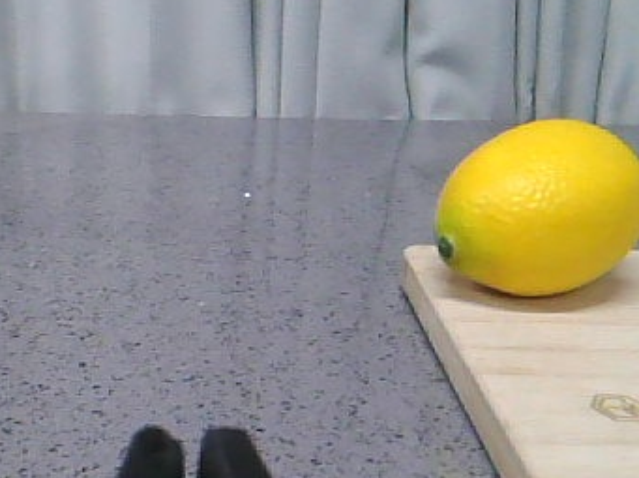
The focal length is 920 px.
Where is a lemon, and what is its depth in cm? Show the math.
Location: (542, 209)
Edge pixels: (543, 120), (543, 293)
Apparent size = 293 - 120 = 173 px
True size ≈ 6.8 cm
Distance from the camera = focal length * true size / apparent size = 920 * 6.8 / 173 = 36.2 cm
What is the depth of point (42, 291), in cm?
41.2
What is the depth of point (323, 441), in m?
0.30
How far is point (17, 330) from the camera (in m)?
0.37
